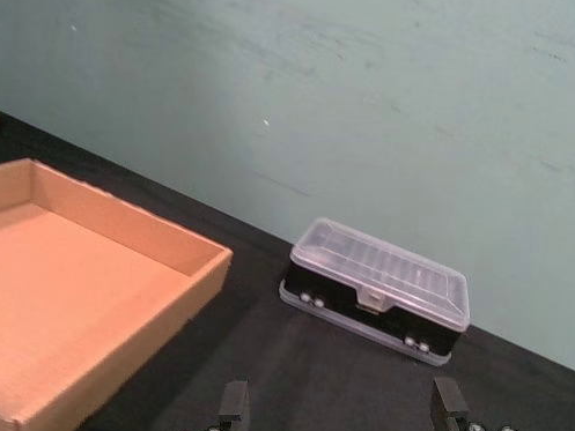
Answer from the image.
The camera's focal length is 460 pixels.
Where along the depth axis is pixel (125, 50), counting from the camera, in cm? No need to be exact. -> 82 cm
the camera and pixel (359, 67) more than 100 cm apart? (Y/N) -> N
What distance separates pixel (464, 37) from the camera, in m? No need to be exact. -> 0.61 m
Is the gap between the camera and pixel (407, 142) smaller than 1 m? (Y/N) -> Y
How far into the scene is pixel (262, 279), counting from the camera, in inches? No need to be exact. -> 16 in
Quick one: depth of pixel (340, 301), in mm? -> 374 mm
